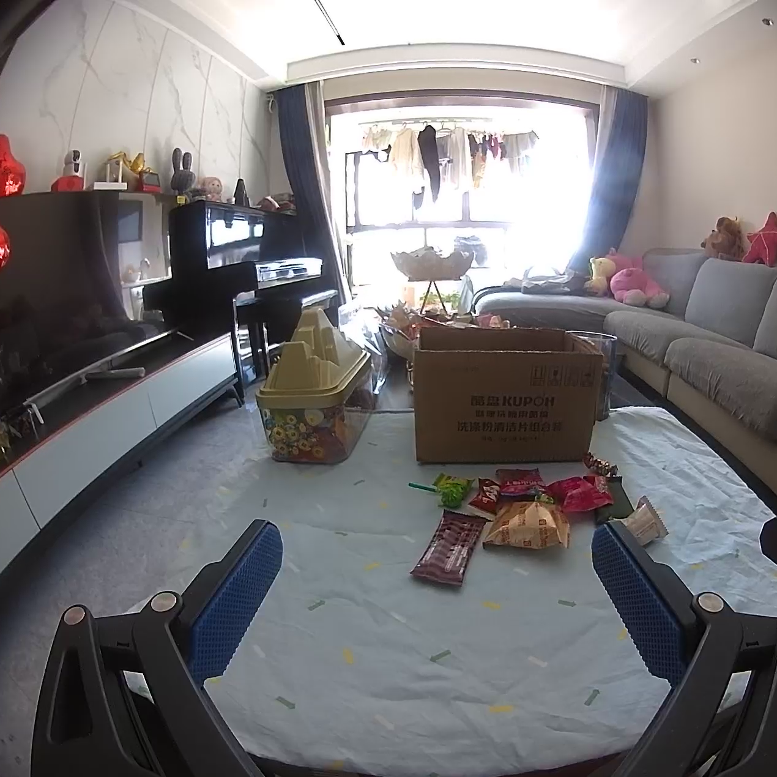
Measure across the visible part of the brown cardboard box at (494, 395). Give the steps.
Physical size: about 22.7 cm
Endpoints: (414, 393), (597, 398)
Size in pixels = sqrt((597 - 414)^2 + (398 - 393)^2) = 183 px
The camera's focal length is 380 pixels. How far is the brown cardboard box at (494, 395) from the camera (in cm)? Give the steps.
Distance from the camera = focal length * physical size / size in pixels = 380 * 22.7 / 183 = 47.1 cm
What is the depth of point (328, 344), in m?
0.503
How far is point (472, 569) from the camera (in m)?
0.316
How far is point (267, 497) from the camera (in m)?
0.410
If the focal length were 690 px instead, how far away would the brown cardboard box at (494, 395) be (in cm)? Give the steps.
Distance from the camera = focal length * physical size / size in pixels = 690 * 22.7 / 183 = 85.6 cm
